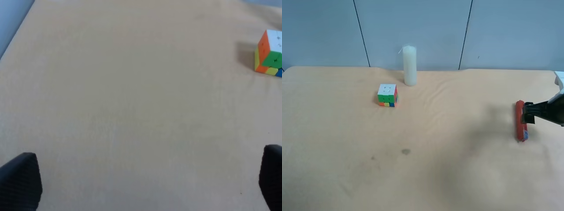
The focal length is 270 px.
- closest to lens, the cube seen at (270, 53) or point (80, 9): cube seen at (270, 53)
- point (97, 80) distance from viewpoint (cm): 44.5
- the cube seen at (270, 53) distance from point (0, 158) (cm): 43.4
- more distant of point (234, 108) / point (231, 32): point (231, 32)
